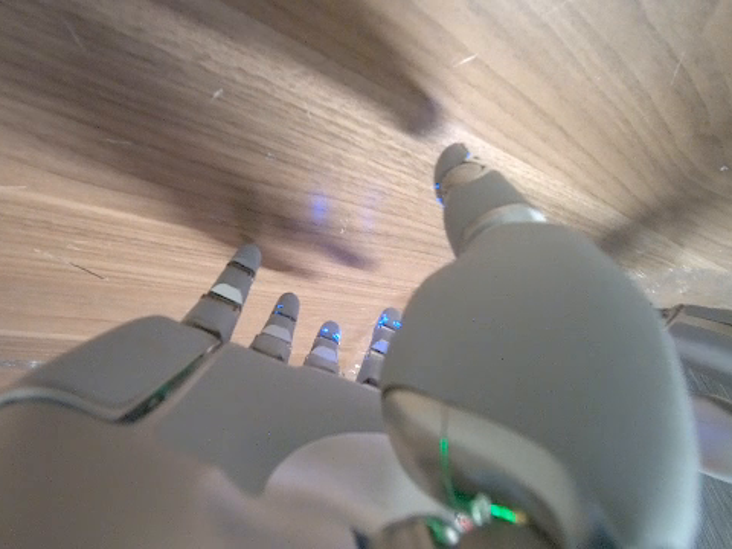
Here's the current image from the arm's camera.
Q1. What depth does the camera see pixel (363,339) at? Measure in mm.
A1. About 355 mm.

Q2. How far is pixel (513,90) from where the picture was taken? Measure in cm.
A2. Maybe 13.5 cm.

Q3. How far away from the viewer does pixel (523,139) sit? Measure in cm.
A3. 15.6 cm from the camera.

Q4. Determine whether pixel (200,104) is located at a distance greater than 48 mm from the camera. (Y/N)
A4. Y

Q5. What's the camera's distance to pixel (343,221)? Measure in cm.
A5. Somewhere near 18.7 cm.

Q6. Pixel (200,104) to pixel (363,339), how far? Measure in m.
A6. Roughly 0.270 m in a straight line.

